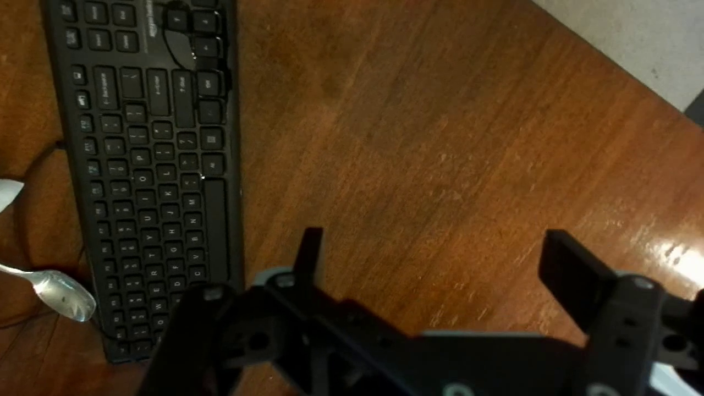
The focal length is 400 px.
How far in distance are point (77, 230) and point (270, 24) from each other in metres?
0.262

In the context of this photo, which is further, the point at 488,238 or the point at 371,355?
the point at 488,238

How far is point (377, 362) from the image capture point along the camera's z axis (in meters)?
0.079

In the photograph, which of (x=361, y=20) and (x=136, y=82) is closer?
(x=136, y=82)

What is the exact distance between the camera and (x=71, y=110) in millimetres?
321

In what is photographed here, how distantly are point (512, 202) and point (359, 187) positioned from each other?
184 mm

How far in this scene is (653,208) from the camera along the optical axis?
51.6 centimetres

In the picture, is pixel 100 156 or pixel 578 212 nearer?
pixel 100 156

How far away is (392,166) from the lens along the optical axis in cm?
42.3

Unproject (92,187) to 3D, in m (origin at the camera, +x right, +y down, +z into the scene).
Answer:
(-0.225, -0.010, 0.346)

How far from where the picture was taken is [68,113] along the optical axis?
12.65 inches

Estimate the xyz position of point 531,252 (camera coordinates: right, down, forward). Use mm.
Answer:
(219, 65, 501)

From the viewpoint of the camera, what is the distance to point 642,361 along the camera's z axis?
7.9 centimetres

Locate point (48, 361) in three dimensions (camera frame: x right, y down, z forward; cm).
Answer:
(-32.1, 16.9, 42.3)

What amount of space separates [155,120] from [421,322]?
1.224 feet

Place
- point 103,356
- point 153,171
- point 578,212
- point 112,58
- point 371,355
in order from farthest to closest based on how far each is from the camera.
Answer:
point 578,212 > point 103,356 > point 153,171 > point 112,58 > point 371,355

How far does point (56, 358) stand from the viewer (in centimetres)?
42.3

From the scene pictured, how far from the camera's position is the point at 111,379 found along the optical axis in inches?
17.57

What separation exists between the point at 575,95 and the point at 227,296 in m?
0.448

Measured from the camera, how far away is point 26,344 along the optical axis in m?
0.411

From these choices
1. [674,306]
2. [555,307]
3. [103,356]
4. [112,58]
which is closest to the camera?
[674,306]

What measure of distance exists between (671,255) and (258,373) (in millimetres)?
572

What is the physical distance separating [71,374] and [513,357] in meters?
0.508
